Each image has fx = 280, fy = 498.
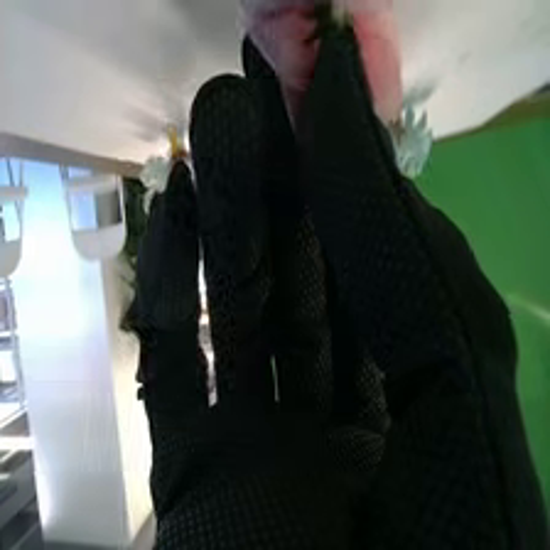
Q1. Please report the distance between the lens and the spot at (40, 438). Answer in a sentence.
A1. The spot at (40, 438) lies at roughly 9.1 feet from the camera.

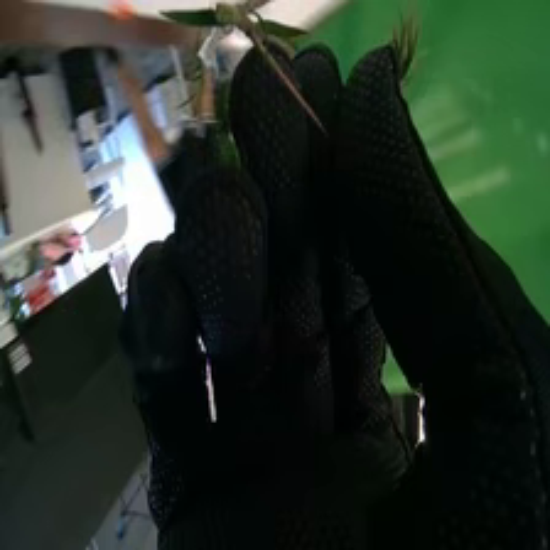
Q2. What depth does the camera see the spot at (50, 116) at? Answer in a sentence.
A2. Looking through the camera, the spot at (50, 116) is about 5.6 feet away.

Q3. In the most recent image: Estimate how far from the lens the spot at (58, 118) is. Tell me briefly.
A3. The spot at (58, 118) sits 5.7 feet from the camera.

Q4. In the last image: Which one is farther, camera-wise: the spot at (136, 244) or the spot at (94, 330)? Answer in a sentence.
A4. Measured from the camera, the farther of the spot at (136, 244) and the spot at (94, 330) is the spot at (136, 244).

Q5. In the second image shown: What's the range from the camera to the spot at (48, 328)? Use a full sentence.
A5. The distance from the camera to the spot at (48, 328) comes out to 2.3 feet.

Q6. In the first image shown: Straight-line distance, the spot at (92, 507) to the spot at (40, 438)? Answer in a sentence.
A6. The 3D distance between the spot at (92, 507) and the spot at (40, 438) comes to 2.1 feet.

